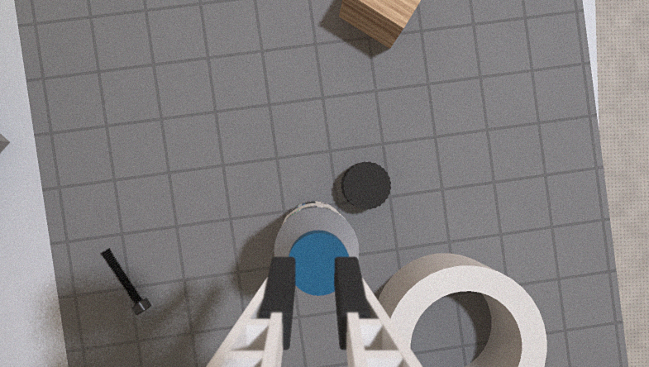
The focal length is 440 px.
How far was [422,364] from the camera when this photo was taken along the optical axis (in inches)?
13.45

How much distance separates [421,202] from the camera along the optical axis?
0.34 m

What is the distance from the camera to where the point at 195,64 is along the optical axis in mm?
331

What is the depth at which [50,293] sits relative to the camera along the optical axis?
0.33 meters

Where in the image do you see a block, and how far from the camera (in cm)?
(381, 8), 29.0 cm

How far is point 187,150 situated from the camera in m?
0.33

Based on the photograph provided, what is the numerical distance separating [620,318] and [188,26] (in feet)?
1.33

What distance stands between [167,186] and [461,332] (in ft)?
0.83

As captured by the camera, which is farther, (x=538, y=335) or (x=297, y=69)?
(x=297, y=69)

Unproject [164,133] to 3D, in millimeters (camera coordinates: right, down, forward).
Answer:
(-122, -38, 330)

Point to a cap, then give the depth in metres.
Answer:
(366, 185), 0.316 metres

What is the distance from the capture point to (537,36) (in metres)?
0.34

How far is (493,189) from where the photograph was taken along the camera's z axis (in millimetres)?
342

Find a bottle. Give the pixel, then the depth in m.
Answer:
(315,245), 0.209 m

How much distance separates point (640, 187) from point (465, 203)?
47.97 inches

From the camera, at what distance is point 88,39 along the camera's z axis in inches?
12.86

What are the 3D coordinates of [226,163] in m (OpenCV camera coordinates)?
(-0.075, -0.016, 0.333)

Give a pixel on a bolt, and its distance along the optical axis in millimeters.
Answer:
(126, 283), 322 millimeters

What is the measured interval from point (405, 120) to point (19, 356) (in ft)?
1.13
